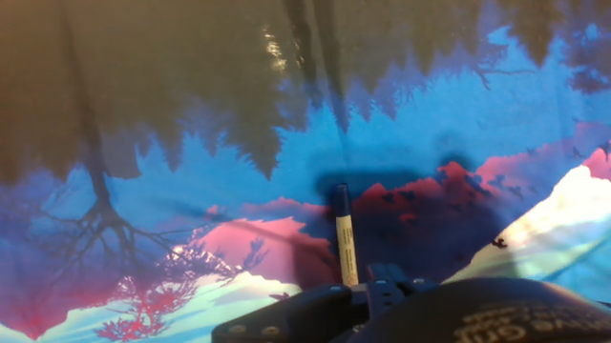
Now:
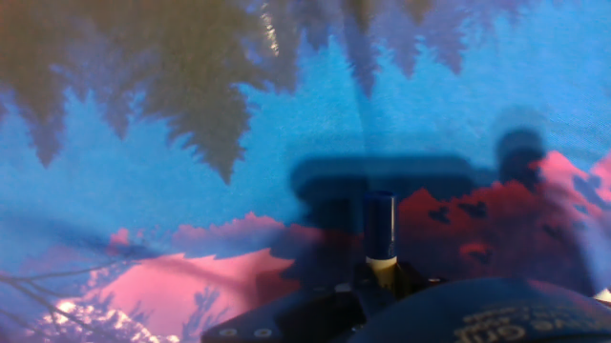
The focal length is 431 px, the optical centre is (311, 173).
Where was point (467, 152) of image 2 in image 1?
[402, 162]
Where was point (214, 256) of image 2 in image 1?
[262, 220]
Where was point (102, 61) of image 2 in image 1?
[203, 116]
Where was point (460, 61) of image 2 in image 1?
[395, 113]
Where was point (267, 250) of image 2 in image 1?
[291, 217]
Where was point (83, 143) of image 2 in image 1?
[192, 159]
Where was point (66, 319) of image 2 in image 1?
[177, 257]
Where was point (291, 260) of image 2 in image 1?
[305, 223]
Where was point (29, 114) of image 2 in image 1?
[164, 144]
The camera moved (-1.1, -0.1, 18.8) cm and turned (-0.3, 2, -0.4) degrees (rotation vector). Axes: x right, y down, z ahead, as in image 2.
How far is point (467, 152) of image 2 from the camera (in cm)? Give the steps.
Match in image 1: (402, 162)
Lens distortion: small
With the camera's turn undone = (402, 162) rotated by (0.3, -2, 0.4) degrees = (386, 160)
Disparity in x = 386 - 467 = -81 px
Pixels from centre = 386 - 311 = 75 px
Depth = (focal length × move right - pixels from centre × move ahead) / disparity = (431 × (-1.1) - 75 × 18.8) / (-81) = (-474.1 - 1410) / (-81) = -1884.1 / (-81) = 23.3 cm
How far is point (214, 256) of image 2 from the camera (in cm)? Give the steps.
Match in image 1: (262, 220)
Lens distortion: small
With the camera's turn undone = (262, 220) rotated by (0.3, -2, 0.4) degrees = (246, 218)
Disparity in y = 218 - 256 = -38 px
Pixels from centre = 218 - 173 = 45 px
Depth = (focal length × move down - pixels from centre × move ahead) / disparity = (431 × (-0.1) - 45 × 18.8) / (-38) = (-43.1 - 846) / (-38) = -889.1 / (-38) = 23.4 cm
